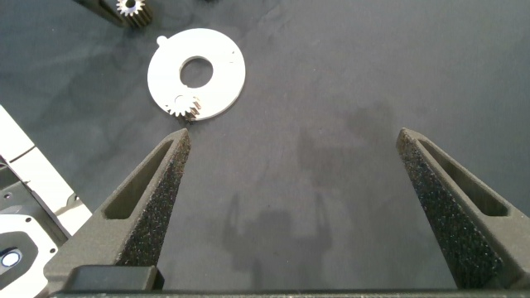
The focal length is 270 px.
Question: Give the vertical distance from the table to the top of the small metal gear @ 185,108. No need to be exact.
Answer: 2 centimeters

